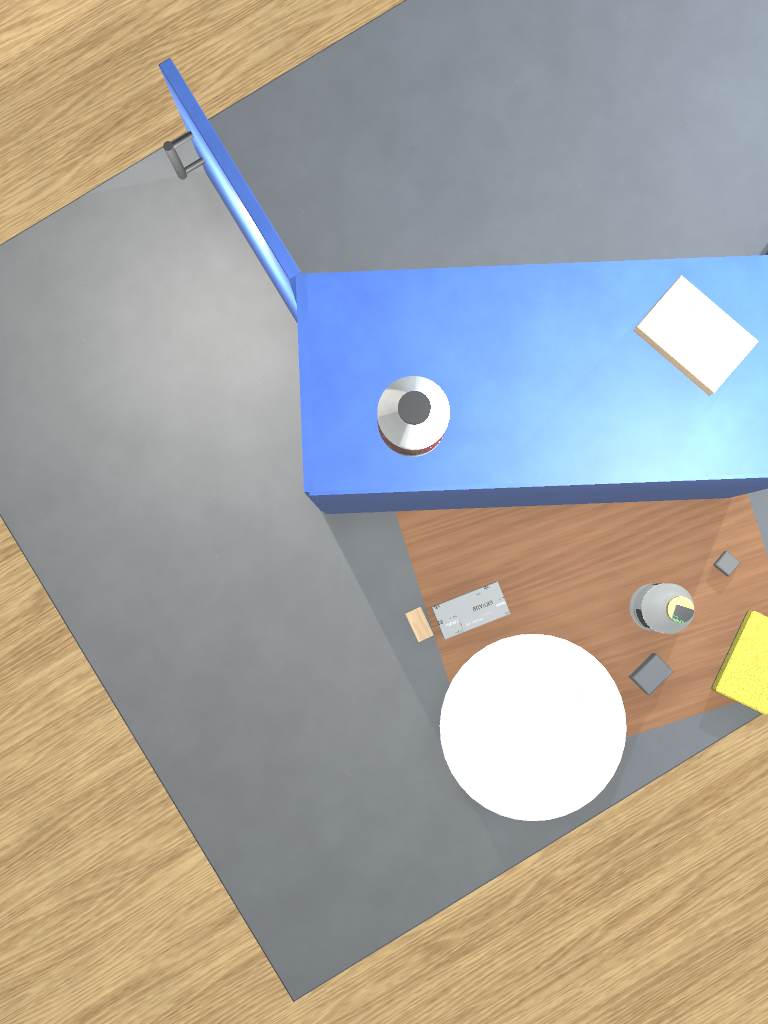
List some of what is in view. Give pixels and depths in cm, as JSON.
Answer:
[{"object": "bottle", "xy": [413, 416], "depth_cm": 176.9}, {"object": "block", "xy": [419, 624], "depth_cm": 244.4}]

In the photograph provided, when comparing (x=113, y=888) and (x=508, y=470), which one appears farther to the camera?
(x=113, y=888)

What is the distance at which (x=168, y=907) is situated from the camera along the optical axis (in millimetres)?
3178

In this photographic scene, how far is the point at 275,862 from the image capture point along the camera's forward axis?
96.29 inches

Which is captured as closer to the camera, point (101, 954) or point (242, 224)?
point (242, 224)

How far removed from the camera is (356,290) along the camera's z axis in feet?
6.38

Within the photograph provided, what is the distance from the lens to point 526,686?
8.035ft

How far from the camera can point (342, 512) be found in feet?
7.96

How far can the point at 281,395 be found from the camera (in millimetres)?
2467

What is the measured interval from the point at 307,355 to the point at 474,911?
1492 mm

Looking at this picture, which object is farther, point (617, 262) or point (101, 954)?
point (101, 954)

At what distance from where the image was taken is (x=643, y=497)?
7.642 feet

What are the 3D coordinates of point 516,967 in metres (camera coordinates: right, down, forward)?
(0.216, 0.741, 3.174)

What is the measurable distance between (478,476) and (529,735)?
23.82 inches

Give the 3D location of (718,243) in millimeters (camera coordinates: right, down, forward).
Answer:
(424, -340, 2474)

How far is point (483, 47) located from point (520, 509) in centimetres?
59.0

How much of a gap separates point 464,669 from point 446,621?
67 millimetres

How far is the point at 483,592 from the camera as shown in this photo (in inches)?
95.48
